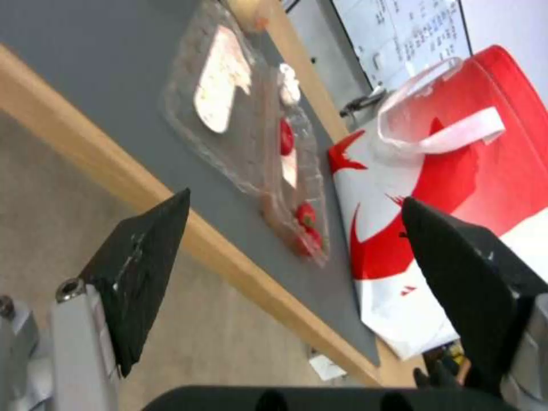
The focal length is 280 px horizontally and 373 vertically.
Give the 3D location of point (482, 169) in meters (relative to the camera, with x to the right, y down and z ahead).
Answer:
(0.243, -0.032, 0.320)

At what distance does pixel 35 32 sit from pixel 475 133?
38.5cm

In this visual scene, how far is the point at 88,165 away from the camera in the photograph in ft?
0.474

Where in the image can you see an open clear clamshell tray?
(250, 131)

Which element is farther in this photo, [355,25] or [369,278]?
[355,25]

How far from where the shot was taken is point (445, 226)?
93 millimetres

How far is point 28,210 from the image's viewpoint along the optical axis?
70.8 cm

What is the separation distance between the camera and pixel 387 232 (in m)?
0.406

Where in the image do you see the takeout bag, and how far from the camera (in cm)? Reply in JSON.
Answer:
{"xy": [456, 172], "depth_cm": 33.9}

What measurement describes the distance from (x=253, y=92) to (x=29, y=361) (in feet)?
0.978

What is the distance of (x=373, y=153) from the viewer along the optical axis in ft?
1.544

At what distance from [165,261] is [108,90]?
0.328ft

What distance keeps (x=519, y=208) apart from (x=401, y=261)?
5.42 inches

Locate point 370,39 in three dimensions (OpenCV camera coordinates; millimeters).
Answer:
(970, -1250, 2743)

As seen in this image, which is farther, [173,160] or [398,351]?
[398,351]

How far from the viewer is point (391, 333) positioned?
0.418 meters

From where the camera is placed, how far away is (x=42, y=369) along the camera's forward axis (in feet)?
0.216

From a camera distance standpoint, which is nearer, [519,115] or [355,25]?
[519,115]

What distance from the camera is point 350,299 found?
1.316ft
